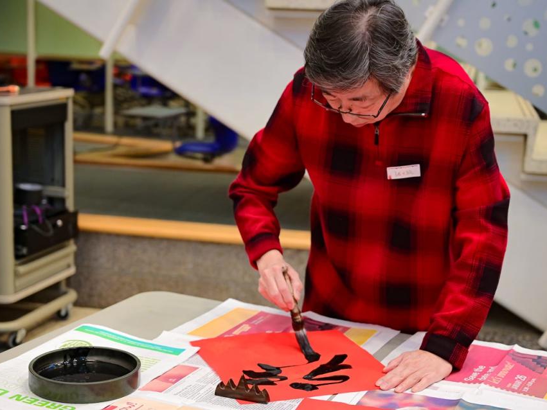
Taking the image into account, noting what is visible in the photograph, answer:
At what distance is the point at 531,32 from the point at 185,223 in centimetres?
162

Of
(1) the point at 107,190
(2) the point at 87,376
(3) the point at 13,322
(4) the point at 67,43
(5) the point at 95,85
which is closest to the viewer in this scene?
(2) the point at 87,376

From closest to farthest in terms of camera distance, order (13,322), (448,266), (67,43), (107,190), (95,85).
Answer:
(448,266), (13,322), (107,190), (67,43), (95,85)

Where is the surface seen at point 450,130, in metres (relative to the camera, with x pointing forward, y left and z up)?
(1.34, -0.31, 0.13)

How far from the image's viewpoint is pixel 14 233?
2781 millimetres

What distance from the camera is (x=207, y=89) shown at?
2.86m

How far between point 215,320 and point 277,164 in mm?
331

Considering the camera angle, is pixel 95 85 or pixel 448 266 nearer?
pixel 448 266

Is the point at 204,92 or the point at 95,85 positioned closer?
the point at 204,92

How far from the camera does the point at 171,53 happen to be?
113 inches

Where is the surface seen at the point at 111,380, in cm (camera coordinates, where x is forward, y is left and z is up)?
(107, 23, -25)

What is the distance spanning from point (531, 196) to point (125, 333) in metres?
1.79

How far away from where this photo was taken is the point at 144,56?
9.45 ft

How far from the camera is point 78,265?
10.8 feet

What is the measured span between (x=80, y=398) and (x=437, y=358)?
0.57m

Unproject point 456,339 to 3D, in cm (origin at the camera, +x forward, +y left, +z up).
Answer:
(126, -30, -22)

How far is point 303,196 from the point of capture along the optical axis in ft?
14.6

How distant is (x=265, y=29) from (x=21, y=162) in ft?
3.84

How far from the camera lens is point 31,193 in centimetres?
295

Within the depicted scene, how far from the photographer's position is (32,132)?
317 centimetres

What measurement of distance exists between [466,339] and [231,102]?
1.77 meters

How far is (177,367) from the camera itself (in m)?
1.22
